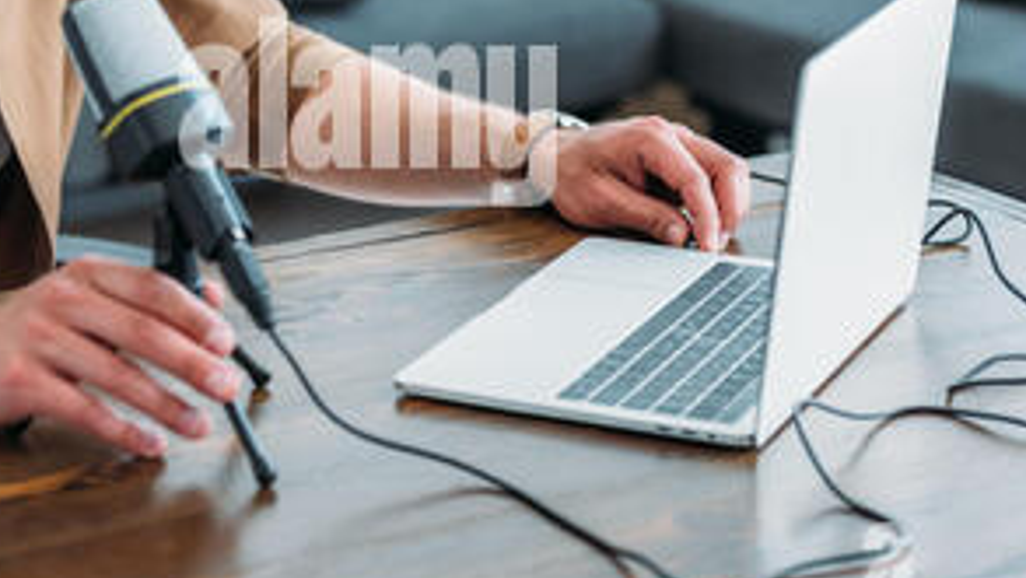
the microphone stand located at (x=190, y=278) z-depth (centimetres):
148.4
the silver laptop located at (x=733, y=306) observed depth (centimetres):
167.0
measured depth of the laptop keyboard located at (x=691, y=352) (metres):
1.599
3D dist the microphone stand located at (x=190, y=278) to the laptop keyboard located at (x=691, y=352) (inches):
11.2
